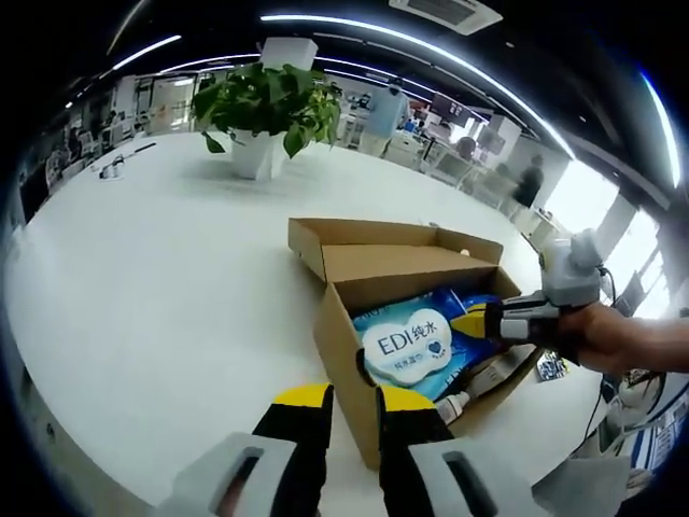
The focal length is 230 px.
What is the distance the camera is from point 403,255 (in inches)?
12.16

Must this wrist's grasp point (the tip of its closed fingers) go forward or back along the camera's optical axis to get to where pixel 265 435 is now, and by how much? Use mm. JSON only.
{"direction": "back", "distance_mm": 69}

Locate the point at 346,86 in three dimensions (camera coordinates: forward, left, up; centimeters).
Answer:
(410.9, 21.7, 479.3)

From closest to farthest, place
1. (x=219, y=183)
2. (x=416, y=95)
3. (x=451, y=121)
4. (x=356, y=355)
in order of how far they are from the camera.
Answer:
(x=356, y=355)
(x=219, y=183)
(x=451, y=121)
(x=416, y=95)

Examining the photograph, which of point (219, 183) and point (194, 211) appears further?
point (219, 183)

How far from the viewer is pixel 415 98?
422.0cm

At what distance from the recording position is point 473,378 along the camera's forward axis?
0.743 ft

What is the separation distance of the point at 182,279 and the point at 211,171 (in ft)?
1.284

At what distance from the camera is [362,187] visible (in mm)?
596

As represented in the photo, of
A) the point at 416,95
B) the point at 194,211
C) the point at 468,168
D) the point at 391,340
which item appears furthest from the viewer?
the point at 416,95

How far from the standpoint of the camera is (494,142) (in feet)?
8.211

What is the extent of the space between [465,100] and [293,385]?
6587mm

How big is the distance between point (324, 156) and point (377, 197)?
326mm

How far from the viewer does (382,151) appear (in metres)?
2.419

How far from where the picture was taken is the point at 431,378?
8.16 inches

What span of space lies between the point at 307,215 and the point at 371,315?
26.5 cm

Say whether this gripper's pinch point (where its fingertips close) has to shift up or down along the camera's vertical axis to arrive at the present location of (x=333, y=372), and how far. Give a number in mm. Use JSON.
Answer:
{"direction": "down", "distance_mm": 35}

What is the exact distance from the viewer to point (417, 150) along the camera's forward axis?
253.9 centimetres

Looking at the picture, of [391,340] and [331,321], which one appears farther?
[391,340]

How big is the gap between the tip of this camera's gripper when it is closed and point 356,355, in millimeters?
29

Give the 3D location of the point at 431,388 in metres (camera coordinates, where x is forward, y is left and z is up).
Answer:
(0.201, -0.077, -0.109)

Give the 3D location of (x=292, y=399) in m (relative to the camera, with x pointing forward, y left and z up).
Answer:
(0.083, 0.026, -0.050)

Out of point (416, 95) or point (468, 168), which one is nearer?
point (468, 168)

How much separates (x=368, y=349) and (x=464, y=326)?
0.114 m

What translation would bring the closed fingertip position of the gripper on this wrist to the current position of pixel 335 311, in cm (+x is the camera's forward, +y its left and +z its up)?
(5.5, 1.3, 2.5)

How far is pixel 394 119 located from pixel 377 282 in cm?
263.2

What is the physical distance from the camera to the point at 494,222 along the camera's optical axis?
2.759 feet
